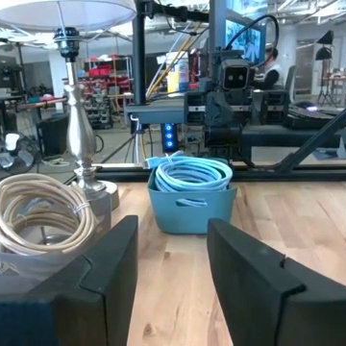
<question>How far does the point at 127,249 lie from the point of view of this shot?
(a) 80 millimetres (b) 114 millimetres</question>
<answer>a</answer>
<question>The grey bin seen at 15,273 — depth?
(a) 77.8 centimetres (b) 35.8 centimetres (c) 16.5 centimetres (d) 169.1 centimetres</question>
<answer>b</answer>
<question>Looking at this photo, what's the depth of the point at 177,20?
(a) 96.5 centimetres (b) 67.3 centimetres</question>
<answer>a</answer>
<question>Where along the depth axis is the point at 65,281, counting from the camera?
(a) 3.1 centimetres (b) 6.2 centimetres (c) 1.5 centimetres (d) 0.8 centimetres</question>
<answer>b</answer>
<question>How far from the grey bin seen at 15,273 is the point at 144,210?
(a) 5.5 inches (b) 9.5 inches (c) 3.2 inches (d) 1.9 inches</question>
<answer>b</answer>
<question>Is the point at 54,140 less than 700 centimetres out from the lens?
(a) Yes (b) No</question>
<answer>a</answer>
